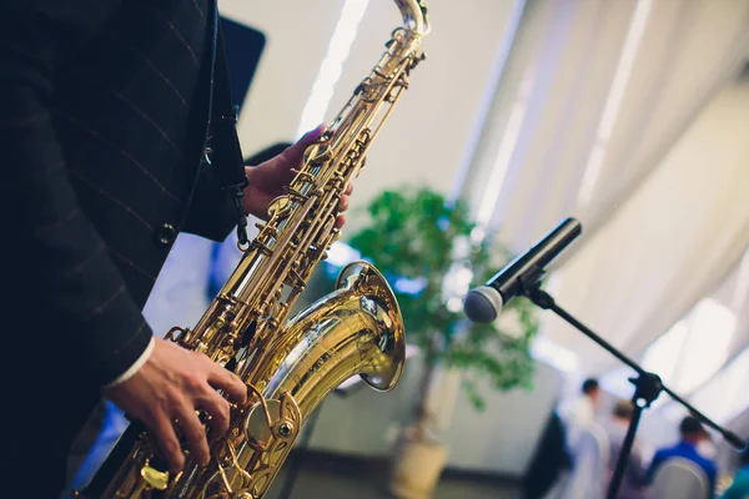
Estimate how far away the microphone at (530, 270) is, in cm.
170.6
